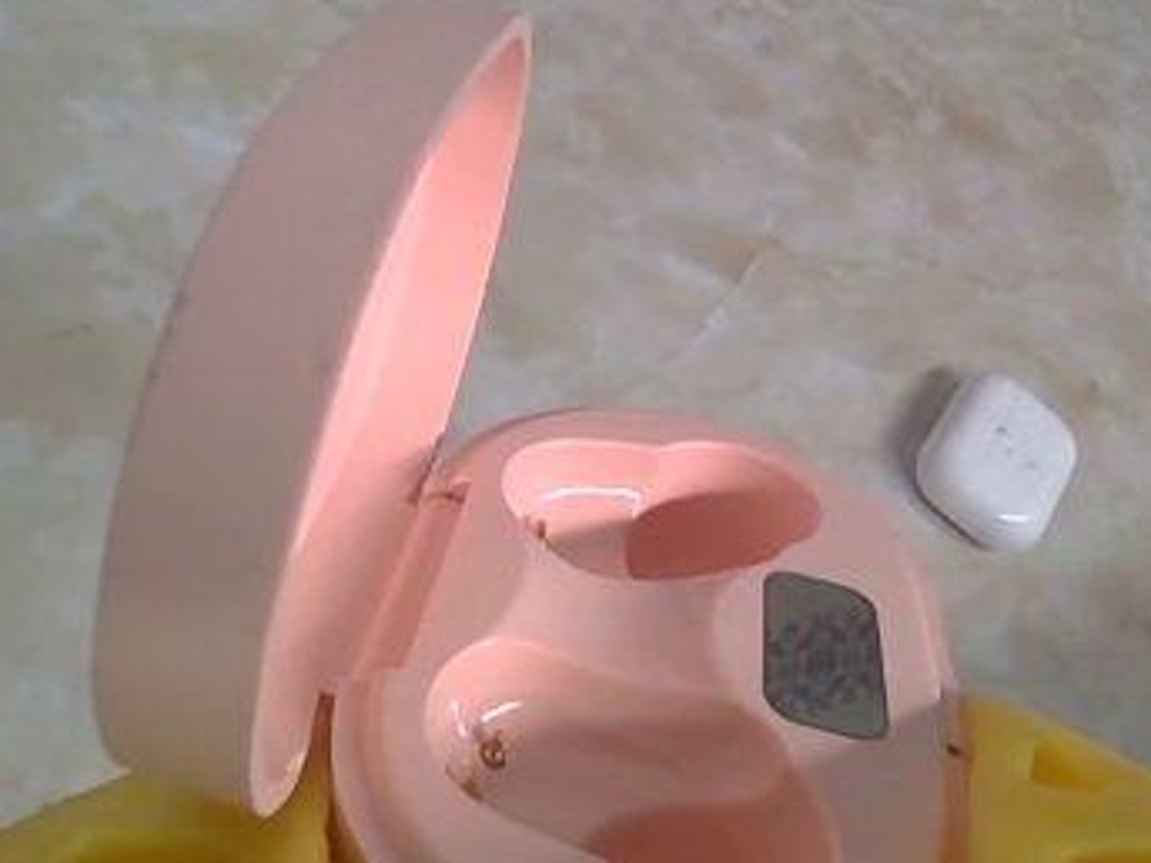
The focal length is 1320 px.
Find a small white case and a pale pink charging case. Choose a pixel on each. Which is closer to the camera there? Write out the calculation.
Small white case: pixel (998, 456), depth ≈ 40.2 cm
Pale pink charging case: pixel (627, 657), depth ≈ 8.4 cm
Comparison: 8.4 < 40.2
Closer to the camera: pale pink charging case
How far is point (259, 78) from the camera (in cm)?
40.3
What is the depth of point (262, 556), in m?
0.06
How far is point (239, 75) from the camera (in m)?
0.40
